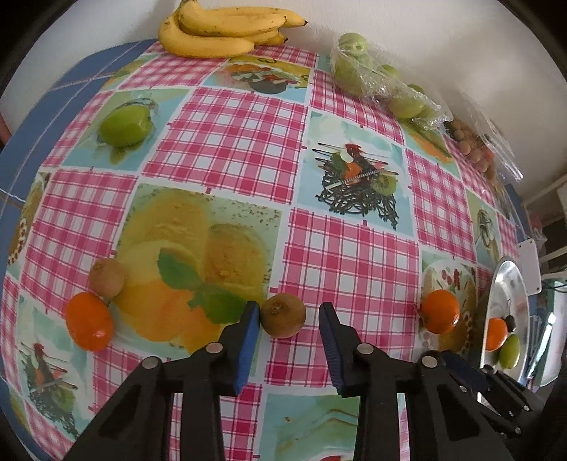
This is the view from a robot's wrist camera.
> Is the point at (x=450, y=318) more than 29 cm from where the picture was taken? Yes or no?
no
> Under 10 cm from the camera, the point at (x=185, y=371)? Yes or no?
yes
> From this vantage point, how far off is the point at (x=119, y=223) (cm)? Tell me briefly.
The point at (x=119, y=223) sits 12.4 cm from the camera.
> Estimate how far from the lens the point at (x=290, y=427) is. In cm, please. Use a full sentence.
The camera's distance to the point at (x=290, y=427) comes out to 11.2 cm.
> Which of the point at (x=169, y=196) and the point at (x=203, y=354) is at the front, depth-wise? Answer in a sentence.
Weighing the point at (x=169, y=196) against the point at (x=203, y=354) for camera distance, the nearer is the point at (x=203, y=354).
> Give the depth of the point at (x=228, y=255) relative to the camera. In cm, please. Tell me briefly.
The camera depth at the point at (x=228, y=255) is 13.7 cm.
